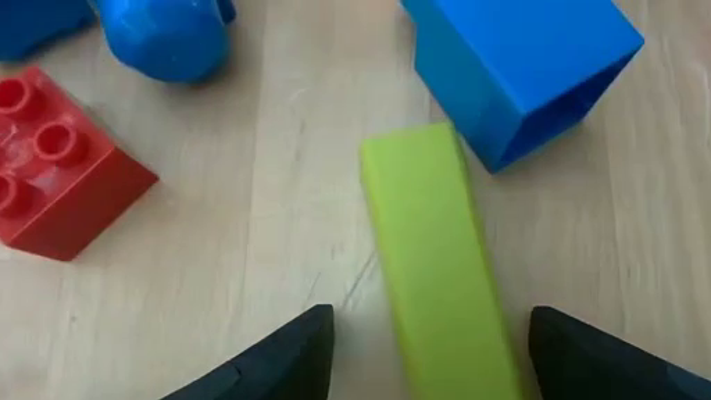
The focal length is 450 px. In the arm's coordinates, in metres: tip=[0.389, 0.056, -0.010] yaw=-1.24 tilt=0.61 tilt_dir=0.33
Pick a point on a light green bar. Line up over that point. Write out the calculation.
Light green bar: pixel (446, 306)
Spot straight below the gripper: (434, 333)
Error right in the picture: about 0.001 m
Error up in the picture: about 0.005 m
Picture right, in the arm's axes = (cos(yaw), sin(yaw)) = (cos(-1.24), sin(-1.24)) = (0.325, -0.946)
Picture up, in the arm's axes = (-sin(yaw), cos(yaw)) = (0.946, 0.325)
Move = error right * picture right + error up * picture up = 0.001 * (0.325, -0.946) + 0.005 * (0.946, 0.325) = (0.005, 0.001) m
Goal = tip + move = (0.389, 0.056) + (0.005, 0.001) = (0.394, 0.057) m
Length of the move = sqrt(0.005^2 + 0.001^2) = 0.005 m
Lined up already (within 0.02 m)? 0.005 < 0.02, so yes
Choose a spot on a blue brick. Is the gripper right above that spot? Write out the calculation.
Blue brick: pixel (521, 63)
Spot straight below the gripper: (434, 333)
Error right in the picture: about 0.015 m
Error up in the picture: about 0.051 m
Picture right, in the arm's axes = (cos(yaw), sin(yaw)) = (cos(-1.24), sin(-1.24)) = (0.325, -0.946)
Picture up, in the arm's axes = (-sin(yaw), cos(yaw)) = (0.946, 0.325)
Move = error right * picture right + error up * picture up = 0.015 * (0.325, -0.946) + 0.051 * (0.946, 0.325) = (0.053, 0.002) m
Goal = tip + move = (0.389, 0.056) + (0.053, 0.002) = (0.442, 0.058) m
Length of the move = sqrt(0.053^2 + 0.002^2) = 0.053 m
Lined up (within 0.02 m)? 0.053 >= 0.02, so no
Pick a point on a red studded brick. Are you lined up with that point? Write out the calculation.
Red studded brick: pixel (40, 165)
Spot straight below the gripper: (434, 333)
Error right in the picture: about -0.089 m
Error up in the picture: about 0.035 m
Picture right, in the arm's axes = (cos(yaw), sin(yaw)) = (cos(-1.24), sin(-1.24)) = (0.325, -0.946)
Picture up, in the arm's axes = (-sin(yaw), cos(yaw)) = (0.946, 0.325)
Move = error right * picture right + error up * picture up = -0.089 * (0.325, -0.946) + 0.035 * (0.946, 0.325) = (0.004, 0.096) m
Goal = tip + move = (0.389, 0.056) + (0.004, 0.096) = (0.393, 0.152) m
Length of the move = sqrt(0.004^2 + 0.096^2) = 0.096 m
Lined up (within 0.02 m)? 0.096 >= 0.02, so no
